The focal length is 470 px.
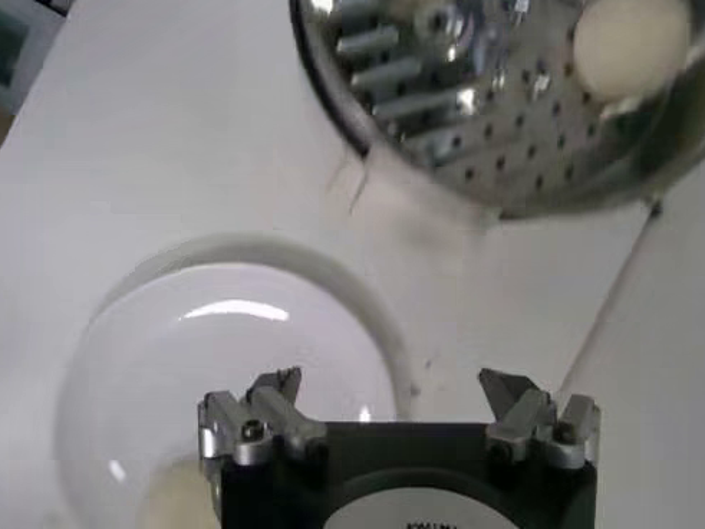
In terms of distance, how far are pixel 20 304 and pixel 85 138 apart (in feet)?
0.532

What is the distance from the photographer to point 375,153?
26.3cm

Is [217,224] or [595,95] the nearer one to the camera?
[595,95]

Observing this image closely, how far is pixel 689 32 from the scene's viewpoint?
28.6cm

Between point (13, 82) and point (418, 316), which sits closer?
point (418, 316)

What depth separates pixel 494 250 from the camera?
0.484m

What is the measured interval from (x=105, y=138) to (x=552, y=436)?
441 mm

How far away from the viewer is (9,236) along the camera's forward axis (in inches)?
17.05

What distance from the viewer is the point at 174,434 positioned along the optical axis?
46.0 cm

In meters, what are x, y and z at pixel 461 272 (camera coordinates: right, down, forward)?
(0.113, 0.008, 0.482)

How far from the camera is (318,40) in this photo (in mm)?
250

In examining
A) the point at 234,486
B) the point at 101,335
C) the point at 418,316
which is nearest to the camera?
the point at 234,486

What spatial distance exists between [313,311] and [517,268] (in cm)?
21.8

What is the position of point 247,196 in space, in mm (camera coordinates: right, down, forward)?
(-100, -65, 453)

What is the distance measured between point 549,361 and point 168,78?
476mm

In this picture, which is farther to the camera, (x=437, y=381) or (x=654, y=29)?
(x=437, y=381)

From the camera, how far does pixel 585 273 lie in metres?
0.497

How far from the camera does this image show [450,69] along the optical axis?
0.316m

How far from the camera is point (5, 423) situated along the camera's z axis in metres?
0.445

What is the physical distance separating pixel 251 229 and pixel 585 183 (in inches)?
11.54

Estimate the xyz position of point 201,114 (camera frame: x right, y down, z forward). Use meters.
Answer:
(-0.140, -0.140, 0.443)

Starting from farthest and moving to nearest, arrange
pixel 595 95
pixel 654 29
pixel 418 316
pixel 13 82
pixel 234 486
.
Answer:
pixel 13 82 → pixel 418 316 → pixel 595 95 → pixel 654 29 → pixel 234 486

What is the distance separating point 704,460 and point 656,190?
0.453 metres
